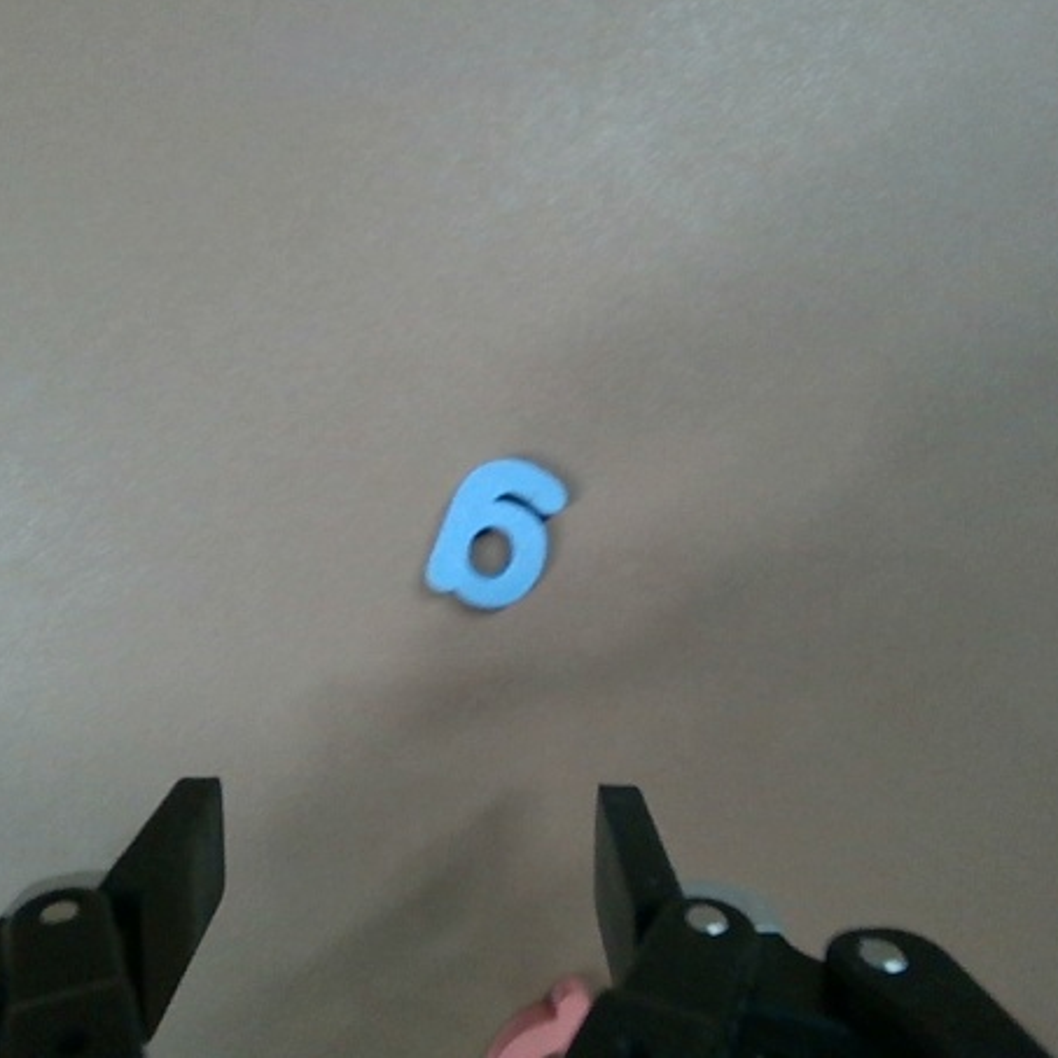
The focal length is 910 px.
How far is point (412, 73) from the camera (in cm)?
19.6
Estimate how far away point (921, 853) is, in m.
0.21
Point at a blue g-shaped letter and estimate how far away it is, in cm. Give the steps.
Position in the image: (507, 496)
Edges: (471, 606), (522, 460)
Apparent size = sqrt((522 - 471)**2 + (606 - 460)**2) = 155 px
Actual size ~ 3.3 cm
Depth = focal length * actual size / apparent size = 910 * 3.3 / 155 = 19.4 cm
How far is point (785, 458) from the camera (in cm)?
20.5
